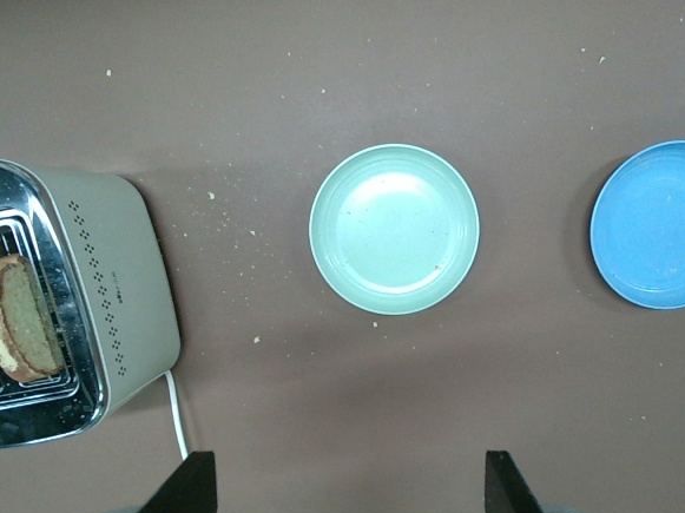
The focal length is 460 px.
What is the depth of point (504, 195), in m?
0.549
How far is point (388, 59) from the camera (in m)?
0.523
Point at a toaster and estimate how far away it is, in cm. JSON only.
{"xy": [79, 224], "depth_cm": 40.2}
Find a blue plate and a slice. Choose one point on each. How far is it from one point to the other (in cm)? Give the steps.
Blue plate: at (672, 232), depth ~ 55.2 cm
Slice: at (30, 348), depth ~ 36.7 cm
Offset in the image plane ~ 65.0 cm
Depth offset = 55.2 - 36.7 = 18.5 cm
Total distance = sqrt(offset in the image plane**2 + depth offset**2) = sqrt(65.0**2 + 18.5**2) = 67.6 cm
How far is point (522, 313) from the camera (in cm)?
57.2
